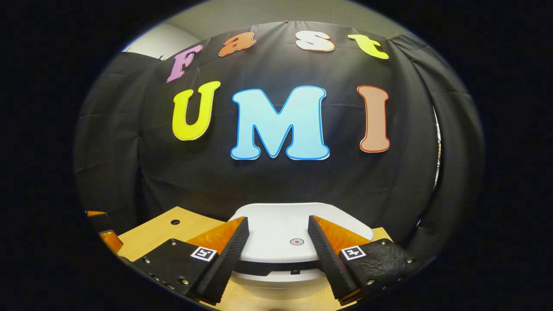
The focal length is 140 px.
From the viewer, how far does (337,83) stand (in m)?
0.41

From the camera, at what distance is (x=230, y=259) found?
0.07m

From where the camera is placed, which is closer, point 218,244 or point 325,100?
point 218,244

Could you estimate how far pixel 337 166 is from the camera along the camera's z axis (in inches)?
18.32

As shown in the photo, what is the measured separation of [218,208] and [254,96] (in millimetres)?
566

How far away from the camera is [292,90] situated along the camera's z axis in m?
0.43

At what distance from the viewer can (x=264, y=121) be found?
44.8 centimetres

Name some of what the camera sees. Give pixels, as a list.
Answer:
- garbage bin (280, 280)

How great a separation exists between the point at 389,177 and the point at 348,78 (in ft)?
1.61

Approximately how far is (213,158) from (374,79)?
2.562 ft

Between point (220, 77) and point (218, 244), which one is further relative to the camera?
point (220, 77)

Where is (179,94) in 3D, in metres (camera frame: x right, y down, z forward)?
(-0.522, -0.386, 0.508)

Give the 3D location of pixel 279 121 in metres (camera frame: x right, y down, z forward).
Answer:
(0.001, -0.144, 0.441)

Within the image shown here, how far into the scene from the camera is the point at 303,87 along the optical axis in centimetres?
42.3

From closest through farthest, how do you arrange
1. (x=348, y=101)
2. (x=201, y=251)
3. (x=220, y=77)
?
(x=201, y=251) → (x=348, y=101) → (x=220, y=77)

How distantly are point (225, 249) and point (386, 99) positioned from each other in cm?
67.2

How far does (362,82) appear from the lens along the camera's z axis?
1.278 ft

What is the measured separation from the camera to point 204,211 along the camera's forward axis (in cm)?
59.3
